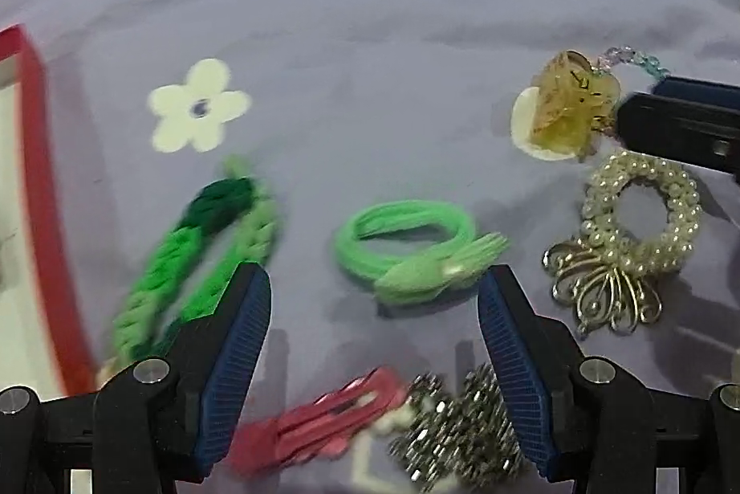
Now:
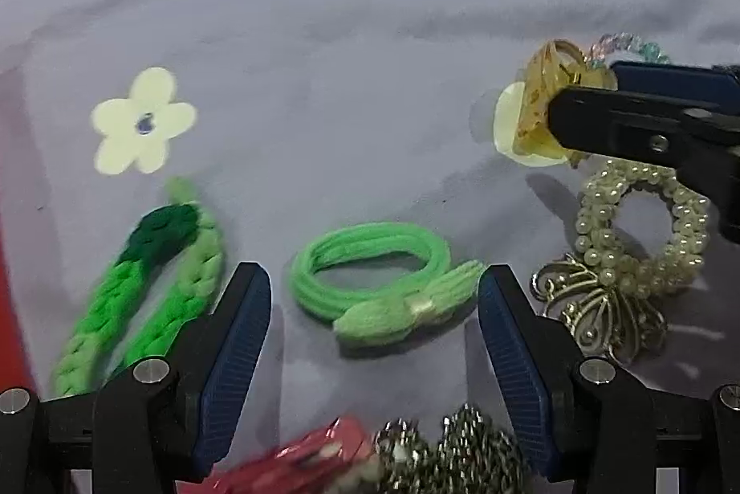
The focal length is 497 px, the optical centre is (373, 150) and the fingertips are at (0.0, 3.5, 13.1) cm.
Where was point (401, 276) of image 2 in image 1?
[433, 245]
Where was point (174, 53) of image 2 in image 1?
[227, 47]
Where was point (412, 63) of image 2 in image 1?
[441, 65]
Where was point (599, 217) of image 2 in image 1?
[603, 204]
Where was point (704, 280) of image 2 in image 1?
[694, 263]
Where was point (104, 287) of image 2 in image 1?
[163, 251]
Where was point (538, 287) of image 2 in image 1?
[549, 263]
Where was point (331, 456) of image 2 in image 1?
[367, 404]
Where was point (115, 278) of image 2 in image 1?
[173, 242]
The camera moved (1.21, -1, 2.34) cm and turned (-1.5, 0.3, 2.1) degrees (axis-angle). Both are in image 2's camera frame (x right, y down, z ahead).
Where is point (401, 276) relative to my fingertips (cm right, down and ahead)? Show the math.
Match in image 1: (433, 245)
Lens distortion: small
With the camera's turn undone = (433, 245) rotated by (1.5, -0.3, -2.1) degrees = (433, 229)
Parallax in y = 229 - 276 = -47 px
Pixels from centre = 229 - 150 = 79 px
Depth = (focal length * move down - pixels from centre * move ahead) / parallax = (497 * (-1) - 79 * 2.34) / (-47) = (-497 - 184.86) / (-47) = -681.86 / (-47) = 14.5 cm
Right of the camera = (x - centre x) * depth / focal length = (401 - 373) * 14.5 / 497 = 0.8 cm
Down from the camera = (y - centre y) * depth / focal length = (276 - 150) * 14.5 / 497 = 3.7 cm
Offset = (right, down, depth) - fingertips = (0.8, 3.7, 14.5) - (0.0, 3.5, 13.1) = (0.8, 0.2, 1.4) cm
Between the fingers? maybe
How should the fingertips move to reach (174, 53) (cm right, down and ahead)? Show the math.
Match in image 1: (227, 47)
Lens distortion: too large to triangulate
Depth by eye: about 18.2 cm
Right of the camera: about -7.9 cm
Down from the camera: about -3.8 cm
Offset = (right, down, depth) - fingertips = (-7.9, -3.8, 18.2) - (0.0, 3.5, 13.1) = (-7.9, -7.3, 5.1) cm
Between the fingers? no
